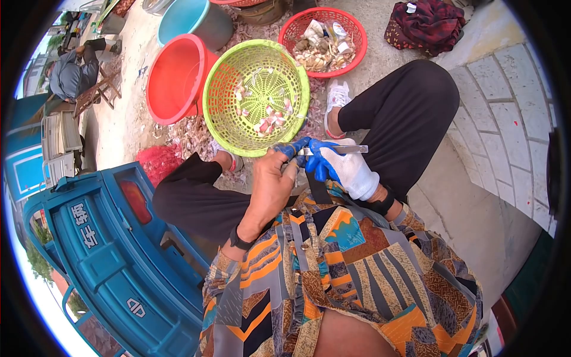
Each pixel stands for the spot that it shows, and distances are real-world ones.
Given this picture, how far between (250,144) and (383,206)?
0.416 meters

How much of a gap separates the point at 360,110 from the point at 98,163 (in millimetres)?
2610

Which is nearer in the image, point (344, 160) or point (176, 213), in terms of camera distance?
point (344, 160)

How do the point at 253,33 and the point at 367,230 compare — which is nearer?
the point at 367,230

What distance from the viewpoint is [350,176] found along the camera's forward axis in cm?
27.8

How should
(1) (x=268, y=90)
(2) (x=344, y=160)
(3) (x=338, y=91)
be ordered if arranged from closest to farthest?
1. (2) (x=344, y=160)
2. (1) (x=268, y=90)
3. (3) (x=338, y=91)

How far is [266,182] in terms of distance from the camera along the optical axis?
0.296 meters

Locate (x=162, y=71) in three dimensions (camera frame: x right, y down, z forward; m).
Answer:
(-0.572, -0.493, 0.615)

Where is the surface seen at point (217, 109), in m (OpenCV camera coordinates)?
(-0.226, -0.224, 0.563)

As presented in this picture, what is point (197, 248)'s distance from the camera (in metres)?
0.652

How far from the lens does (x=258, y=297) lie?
216 mm

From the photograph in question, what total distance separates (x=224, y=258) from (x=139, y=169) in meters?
0.628

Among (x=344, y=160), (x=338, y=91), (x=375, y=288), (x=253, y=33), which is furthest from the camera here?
(x=253, y=33)

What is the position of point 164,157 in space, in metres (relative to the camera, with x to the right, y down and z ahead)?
(-0.744, -0.115, 0.968)

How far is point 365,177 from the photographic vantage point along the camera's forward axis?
27.6cm

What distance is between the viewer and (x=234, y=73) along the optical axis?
541 mm

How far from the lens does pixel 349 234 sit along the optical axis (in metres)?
0.247

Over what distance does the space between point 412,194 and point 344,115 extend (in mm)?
474

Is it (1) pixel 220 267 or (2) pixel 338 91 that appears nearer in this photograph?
(1) pixel 220 267

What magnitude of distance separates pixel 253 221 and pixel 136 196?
24.69 inches

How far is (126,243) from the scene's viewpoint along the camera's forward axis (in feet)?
1.410

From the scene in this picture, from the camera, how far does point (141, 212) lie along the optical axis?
56.6 centimetres

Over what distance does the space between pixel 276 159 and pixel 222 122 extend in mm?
370
